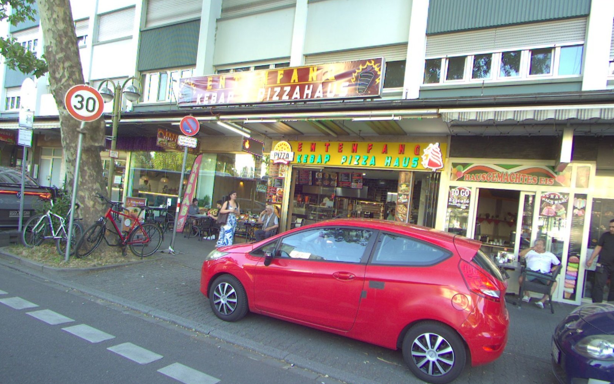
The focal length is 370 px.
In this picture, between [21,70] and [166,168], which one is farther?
[166,168]

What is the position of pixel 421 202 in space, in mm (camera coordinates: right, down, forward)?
(3897, 344, 13016)

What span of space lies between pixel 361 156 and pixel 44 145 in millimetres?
15995

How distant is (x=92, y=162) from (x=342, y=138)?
6.27 meters

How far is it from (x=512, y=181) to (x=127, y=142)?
519 inches

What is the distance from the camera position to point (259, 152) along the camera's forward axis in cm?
1098

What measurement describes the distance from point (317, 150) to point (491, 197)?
645 centimetres

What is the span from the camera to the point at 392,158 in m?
9.75

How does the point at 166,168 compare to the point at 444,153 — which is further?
the point at 166,168

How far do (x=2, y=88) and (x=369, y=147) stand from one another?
2047 centimetres

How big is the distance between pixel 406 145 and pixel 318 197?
26.2ft

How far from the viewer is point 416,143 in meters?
9.60

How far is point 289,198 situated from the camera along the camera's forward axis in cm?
1118

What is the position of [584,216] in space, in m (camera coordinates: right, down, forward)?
(5.67, 0.49, 7.91)

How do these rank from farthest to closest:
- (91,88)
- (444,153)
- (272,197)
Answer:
(272,197)
(444,153)
(91,88)

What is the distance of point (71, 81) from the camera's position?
255 inches

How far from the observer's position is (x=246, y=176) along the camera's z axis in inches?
482

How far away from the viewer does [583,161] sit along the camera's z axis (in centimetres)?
800

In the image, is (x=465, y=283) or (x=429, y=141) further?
(x=429, y=141)

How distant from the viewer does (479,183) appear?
29.0 feet

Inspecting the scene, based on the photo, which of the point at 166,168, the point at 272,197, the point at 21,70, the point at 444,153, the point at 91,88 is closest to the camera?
the point at 91,88

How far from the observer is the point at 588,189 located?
7935 millimetres

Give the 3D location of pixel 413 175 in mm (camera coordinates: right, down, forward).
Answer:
(2705, -392, 9774)
